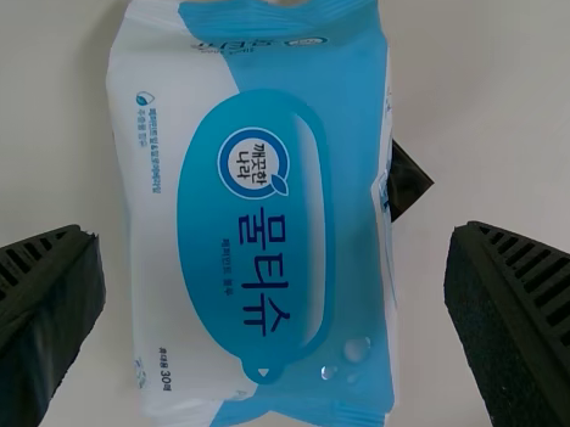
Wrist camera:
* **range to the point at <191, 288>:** 5in
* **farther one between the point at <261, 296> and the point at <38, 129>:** the point at <38, 129>
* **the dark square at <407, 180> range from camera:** 7in
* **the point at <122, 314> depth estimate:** 7in
